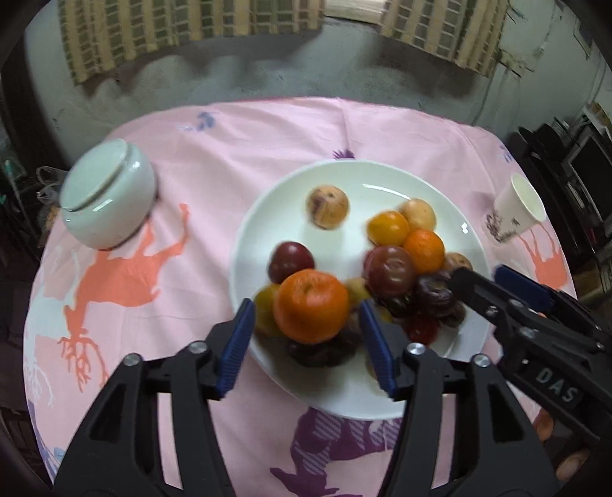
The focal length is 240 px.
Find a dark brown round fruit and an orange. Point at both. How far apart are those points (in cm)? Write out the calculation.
Dark brown round fruit: at (290, 257), depth: about 17.8 cm
Orange: at (311, 301), depth: about 12.3 cm
Gap across the image: about 2.5 cm
Depth gap = 17.8 - 12.3 = 5.5 cm
Total distance = sqrt(gap across the image^2 + depth gap^2) = sqrt(2.5^2 + 5.5^2) = 6.0 cm
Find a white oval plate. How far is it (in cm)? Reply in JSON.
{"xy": [345, 390], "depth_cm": 15.6}
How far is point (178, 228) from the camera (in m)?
0.227
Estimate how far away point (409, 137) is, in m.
0.321
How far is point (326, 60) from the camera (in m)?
0.619
